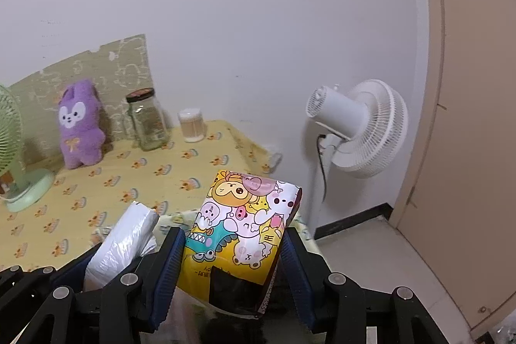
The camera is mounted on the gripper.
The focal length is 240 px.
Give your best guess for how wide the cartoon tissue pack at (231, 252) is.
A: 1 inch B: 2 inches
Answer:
B: 2 inches
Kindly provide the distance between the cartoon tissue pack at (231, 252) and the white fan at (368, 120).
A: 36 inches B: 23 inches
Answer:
B: 23 inches
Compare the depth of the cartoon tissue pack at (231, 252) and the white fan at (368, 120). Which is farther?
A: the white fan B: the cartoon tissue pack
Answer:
A: the white fan
